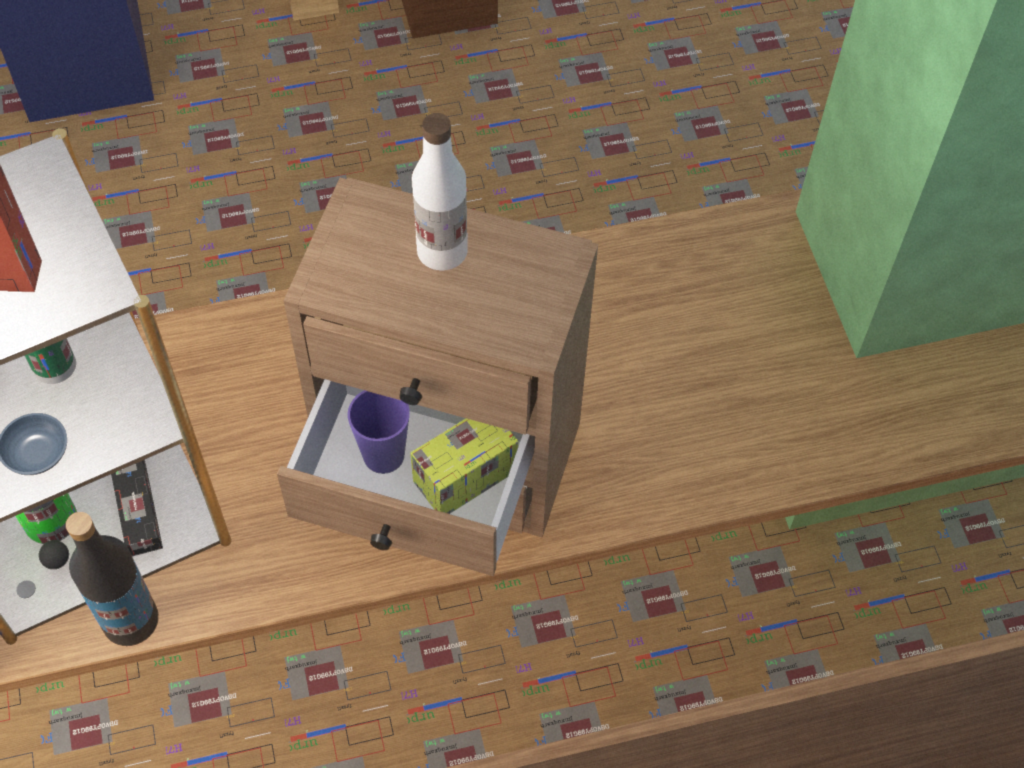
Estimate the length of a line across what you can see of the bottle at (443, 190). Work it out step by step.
Physical size ≈ 5.8 cm
Opposite edges: (413, 192), (465, 190)
Size in pixels = sqrt((465 - 413)^2 + (192 - 190)^2) = 52 px
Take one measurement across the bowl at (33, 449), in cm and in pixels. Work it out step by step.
Physical size ≈ 7.4 cm
Opposite edges: (33, 413), (33, 474)
Size in pixels = 474 - 413 = 61 px
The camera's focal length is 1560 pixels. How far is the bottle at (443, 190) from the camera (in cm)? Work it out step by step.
Depth = focal length * physical size / size in pixels = 1560 * 5.8 / 52 = 174.0 cm
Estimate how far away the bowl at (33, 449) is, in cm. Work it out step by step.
Depth = focal length * physical size / size in pixels = 1560 * 7.4 / 61 = 189.2 cm
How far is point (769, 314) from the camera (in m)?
2.34
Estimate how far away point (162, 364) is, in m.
1.72
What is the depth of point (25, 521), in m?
2.07
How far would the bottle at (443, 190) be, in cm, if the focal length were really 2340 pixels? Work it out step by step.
Depth = focal length * physical size / size in pixels = 2340 * 5.8 / 52 = 261.0 cm
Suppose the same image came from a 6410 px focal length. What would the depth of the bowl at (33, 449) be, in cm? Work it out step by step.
Depth = focal length * physical size / size in pixels = 6410 * 7.4 / 61 = 777.6 cm
